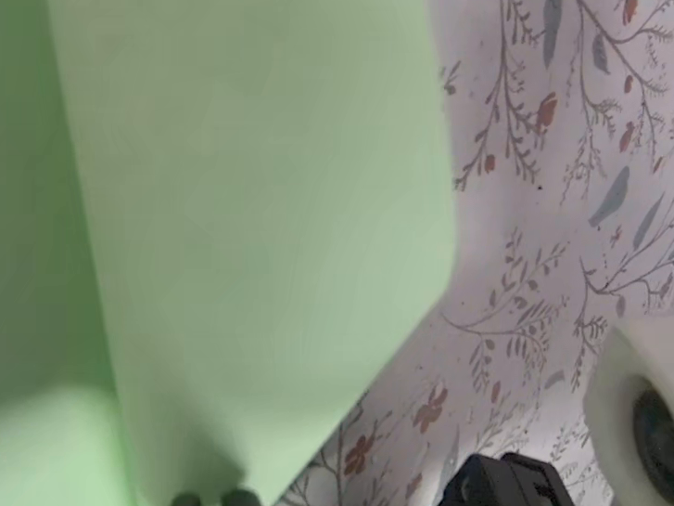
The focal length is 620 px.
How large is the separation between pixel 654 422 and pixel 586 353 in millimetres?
218

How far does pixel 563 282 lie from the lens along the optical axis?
270mm

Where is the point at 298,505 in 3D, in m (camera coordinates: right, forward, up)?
(-0.012, 0.174, -0.061)

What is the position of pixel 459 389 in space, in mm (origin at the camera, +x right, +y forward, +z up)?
(38, 228, -41)

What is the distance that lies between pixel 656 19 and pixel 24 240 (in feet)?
0.784

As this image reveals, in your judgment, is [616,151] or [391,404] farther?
[616,151]

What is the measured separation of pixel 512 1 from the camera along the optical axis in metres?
0.163

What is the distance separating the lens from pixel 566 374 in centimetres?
31.7

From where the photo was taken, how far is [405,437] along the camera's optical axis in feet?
0.687

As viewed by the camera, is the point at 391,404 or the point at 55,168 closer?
the point at 55,168

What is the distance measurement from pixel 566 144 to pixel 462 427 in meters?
0.099

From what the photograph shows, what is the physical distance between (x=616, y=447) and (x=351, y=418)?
0.067 metres

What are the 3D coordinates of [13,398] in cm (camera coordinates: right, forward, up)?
(-5.1, 9.4, -2.1)

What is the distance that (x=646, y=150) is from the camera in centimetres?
29.0

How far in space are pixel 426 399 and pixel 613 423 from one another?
84 mm

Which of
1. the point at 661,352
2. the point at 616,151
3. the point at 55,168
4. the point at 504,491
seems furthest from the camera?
the point at 616,151

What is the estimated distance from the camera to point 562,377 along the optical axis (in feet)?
1.024

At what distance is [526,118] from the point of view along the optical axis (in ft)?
0.635

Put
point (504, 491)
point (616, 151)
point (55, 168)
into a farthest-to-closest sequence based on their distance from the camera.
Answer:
point (616, 151) → point (504, 491) → point (55, 168)

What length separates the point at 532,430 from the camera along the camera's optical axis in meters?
0.308

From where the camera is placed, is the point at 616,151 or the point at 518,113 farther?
the point at 616,151

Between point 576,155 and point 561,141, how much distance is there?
0.017 meters

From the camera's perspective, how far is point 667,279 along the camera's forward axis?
0.400m
